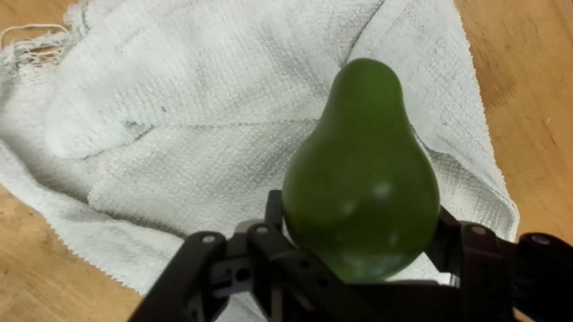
> Work out whether the point at column 31, row 173 or the point at column 395, row 244 is the more distant one.
point at column 31, row 173
> Work out whether the point at column 74, row 22 or the point at column 375, row 244 is the more distant one.
point at column 74, row 22
> Work out whether the point at column 232, row 237 or the point at column 114, row 53 is the more distant one.
point at column 114, row 53
> how far the point at column 395, row 244 from the point at column 74, row 22
In centimeters, please. Digits only.
22.5
> Estimate the distance from the camera to the point at column 170, row 61. In centimeters, please. Digits only.
20.4
